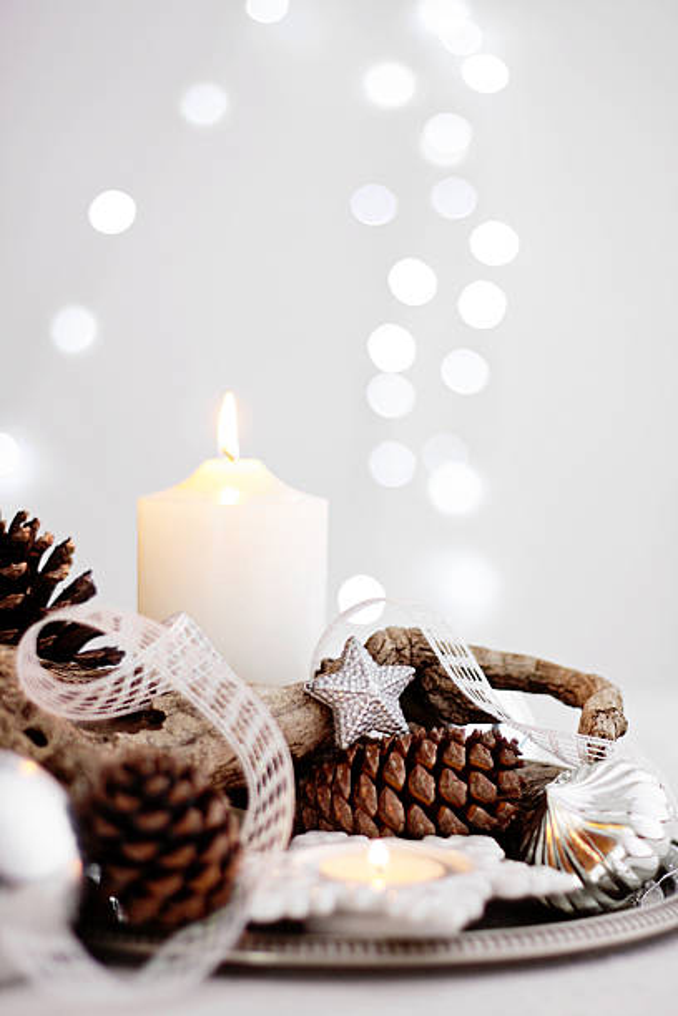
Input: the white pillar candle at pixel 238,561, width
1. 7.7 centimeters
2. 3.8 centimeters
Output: 1. 7.7 centimeters
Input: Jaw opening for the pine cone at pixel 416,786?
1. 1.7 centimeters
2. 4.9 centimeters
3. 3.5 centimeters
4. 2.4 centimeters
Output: 3. 3.5 centimeters
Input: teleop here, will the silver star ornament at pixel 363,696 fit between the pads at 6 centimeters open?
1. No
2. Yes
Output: 2. Yes
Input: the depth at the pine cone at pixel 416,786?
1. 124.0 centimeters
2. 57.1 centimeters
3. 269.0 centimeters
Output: 2. 57.1 centimeters
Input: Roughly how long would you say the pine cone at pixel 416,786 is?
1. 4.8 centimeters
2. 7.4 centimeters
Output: 2. 7.4 centimeters
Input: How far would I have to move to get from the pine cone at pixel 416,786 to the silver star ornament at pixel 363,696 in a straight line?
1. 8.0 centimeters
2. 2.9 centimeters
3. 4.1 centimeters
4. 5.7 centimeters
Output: 3. 4.1 centimeters
